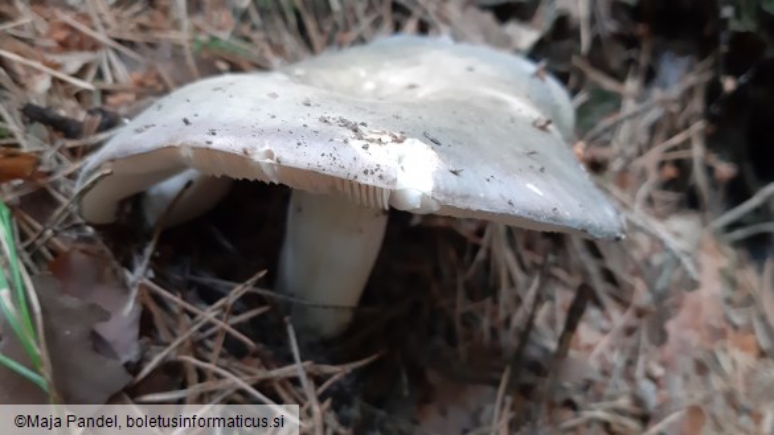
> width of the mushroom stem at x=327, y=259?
20 mm
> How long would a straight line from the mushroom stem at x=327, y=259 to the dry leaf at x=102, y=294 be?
47 mm
